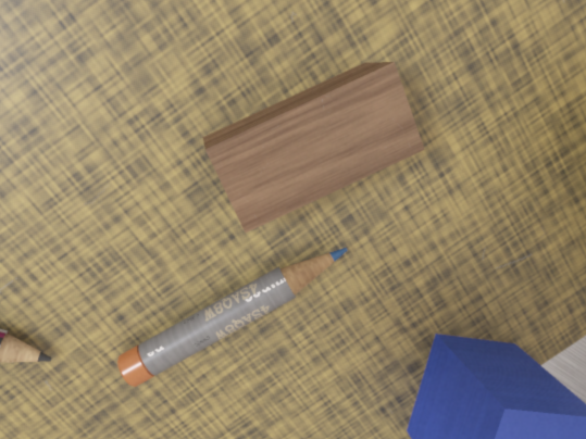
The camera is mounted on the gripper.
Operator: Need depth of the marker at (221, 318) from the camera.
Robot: 9.8 inches
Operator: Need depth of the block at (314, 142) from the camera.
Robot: 8.4 inches
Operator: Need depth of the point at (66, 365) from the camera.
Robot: 10.2 inches
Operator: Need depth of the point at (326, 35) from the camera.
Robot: 9.5 inches
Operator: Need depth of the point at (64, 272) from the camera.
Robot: 9.8 inches
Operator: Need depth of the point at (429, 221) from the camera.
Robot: 10.7 inches
